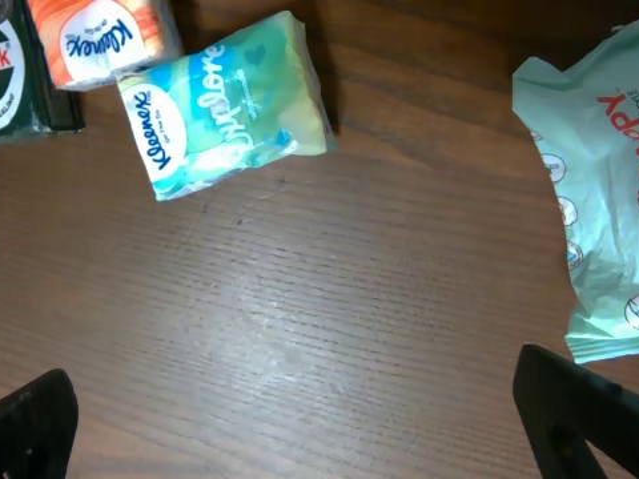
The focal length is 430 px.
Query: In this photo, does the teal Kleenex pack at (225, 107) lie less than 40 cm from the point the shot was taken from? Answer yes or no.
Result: Yes.
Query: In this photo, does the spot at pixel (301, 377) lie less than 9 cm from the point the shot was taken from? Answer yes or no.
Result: No.
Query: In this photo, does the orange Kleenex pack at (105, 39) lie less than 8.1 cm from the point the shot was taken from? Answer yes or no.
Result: No.
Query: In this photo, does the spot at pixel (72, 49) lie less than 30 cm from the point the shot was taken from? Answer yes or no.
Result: Yes.
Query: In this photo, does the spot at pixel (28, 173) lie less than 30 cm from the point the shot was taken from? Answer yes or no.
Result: Yes.
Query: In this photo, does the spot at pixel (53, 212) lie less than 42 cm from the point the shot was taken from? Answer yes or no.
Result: Yes.
